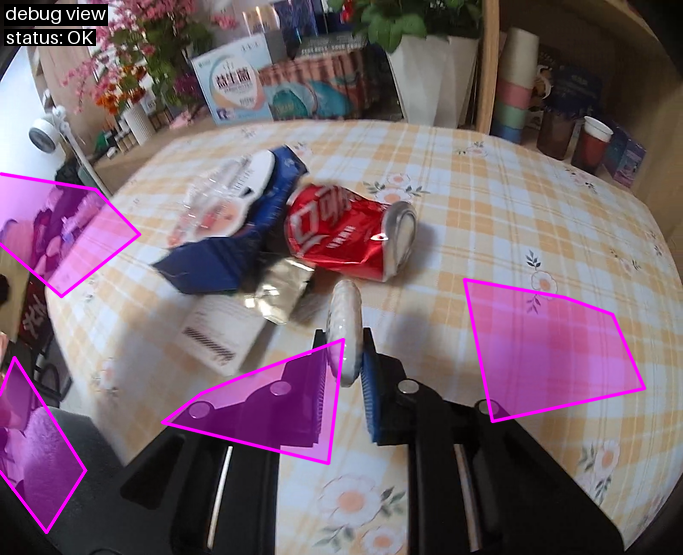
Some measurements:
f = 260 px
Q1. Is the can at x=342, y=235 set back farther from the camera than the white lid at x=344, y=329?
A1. Yes

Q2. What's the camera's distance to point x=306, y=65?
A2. Somewhere near 36.3 centimeters.

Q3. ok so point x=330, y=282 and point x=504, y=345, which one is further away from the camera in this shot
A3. It would be point x=330, y=282.

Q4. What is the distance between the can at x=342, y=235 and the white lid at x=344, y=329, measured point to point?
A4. I get 11.3 centimeters.

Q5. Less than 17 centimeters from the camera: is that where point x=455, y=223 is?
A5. No

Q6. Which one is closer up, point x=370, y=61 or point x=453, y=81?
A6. Pretty sure it's point x=453, y=81.

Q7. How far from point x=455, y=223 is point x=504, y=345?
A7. About 12.7 centimeters, straight-line.

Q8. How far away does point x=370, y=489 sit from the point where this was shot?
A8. Roughly 12.3 centimeters from the viewpoint.

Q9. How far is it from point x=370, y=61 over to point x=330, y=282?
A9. Straight line: 50.2 centimeters.

